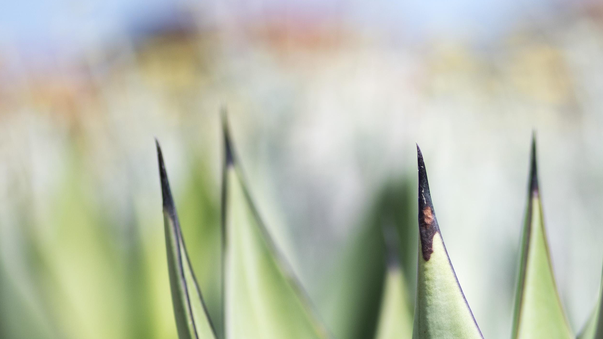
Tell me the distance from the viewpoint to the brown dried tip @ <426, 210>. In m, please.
0.539 m.

